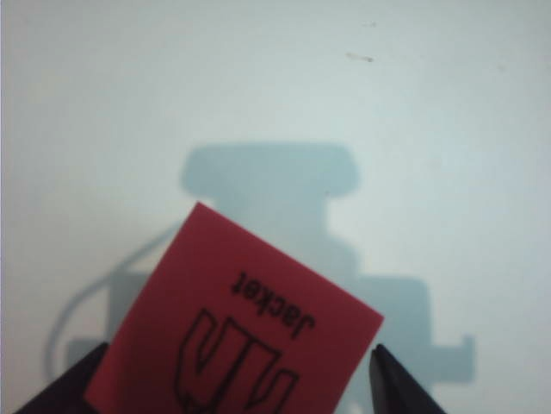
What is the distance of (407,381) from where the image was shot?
0.084 m

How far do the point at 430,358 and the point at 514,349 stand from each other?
37 millimetres

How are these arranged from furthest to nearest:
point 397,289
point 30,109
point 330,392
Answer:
point 30,109, point 397,289, point 330,392

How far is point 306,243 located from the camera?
0.186 metres

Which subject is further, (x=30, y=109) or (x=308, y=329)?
(x=30, y=109)

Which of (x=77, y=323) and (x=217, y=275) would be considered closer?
(x=217, y=275)

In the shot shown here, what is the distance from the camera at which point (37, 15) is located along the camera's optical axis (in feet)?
0.690

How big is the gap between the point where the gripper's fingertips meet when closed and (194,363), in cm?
1.7

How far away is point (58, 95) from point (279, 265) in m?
0.179

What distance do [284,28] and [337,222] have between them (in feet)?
0.337

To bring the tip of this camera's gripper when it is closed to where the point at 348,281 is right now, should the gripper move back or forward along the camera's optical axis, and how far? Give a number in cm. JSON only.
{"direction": "forward", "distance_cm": 8.7}

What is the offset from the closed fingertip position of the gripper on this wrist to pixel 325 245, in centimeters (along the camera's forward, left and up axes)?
(9.0, -3.1, 1.8)

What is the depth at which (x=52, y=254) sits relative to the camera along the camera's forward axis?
0.193 m

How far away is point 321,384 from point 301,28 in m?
0.174

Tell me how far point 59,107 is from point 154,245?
8.8 centimetres

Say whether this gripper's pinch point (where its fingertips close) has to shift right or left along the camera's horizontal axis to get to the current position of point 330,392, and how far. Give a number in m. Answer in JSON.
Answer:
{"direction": "right", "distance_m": 0.019}

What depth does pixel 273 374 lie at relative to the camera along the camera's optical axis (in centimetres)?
8.1

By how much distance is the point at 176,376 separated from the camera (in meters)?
0.082

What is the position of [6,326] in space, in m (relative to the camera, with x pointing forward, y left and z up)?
(0.189, 0.133, -0.058)

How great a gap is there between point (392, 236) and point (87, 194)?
0.150m

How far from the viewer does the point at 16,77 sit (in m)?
0.206

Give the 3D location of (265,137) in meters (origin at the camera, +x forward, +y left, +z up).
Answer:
(0.194, 0.007, 0.034)

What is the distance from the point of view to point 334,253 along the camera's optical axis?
0.185 meters

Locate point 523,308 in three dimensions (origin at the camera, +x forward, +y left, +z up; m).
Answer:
(0.177, -0.110, -0.046)

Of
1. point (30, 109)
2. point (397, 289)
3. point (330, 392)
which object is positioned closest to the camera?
point (330, 392)

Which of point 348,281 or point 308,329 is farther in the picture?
point 348,281

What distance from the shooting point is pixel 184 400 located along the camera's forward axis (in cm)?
8.1
